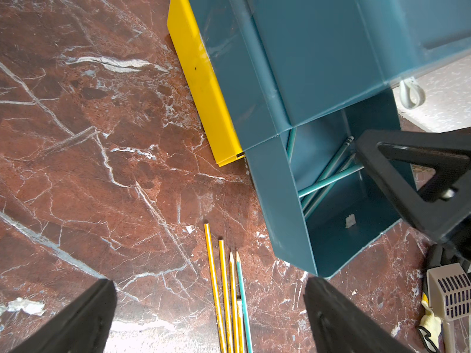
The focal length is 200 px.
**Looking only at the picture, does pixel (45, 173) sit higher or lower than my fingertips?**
higher

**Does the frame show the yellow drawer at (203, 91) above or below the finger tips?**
above

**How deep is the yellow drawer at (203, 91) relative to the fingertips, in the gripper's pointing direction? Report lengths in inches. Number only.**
7.5

